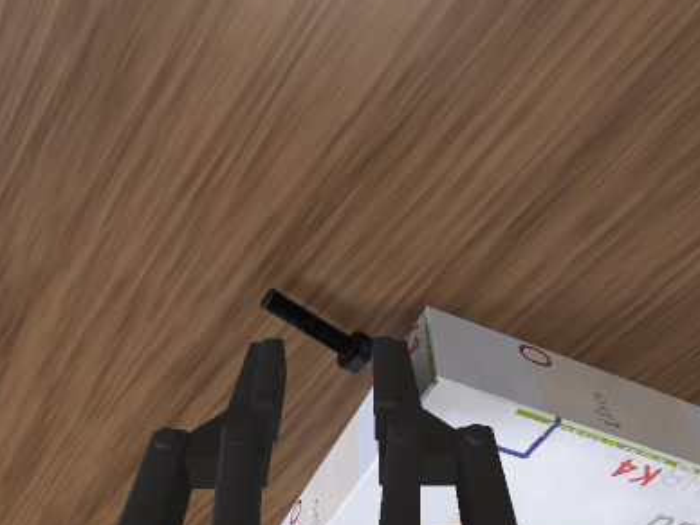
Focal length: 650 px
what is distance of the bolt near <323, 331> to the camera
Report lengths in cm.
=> 17.2 cm
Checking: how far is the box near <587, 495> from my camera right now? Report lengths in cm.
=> 17.8 cm
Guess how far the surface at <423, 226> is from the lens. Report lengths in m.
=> 0.162 m
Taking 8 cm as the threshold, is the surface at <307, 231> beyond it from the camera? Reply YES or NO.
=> YES
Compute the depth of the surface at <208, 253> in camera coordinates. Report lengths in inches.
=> 6.6 in
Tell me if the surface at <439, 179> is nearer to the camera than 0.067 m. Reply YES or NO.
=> NO
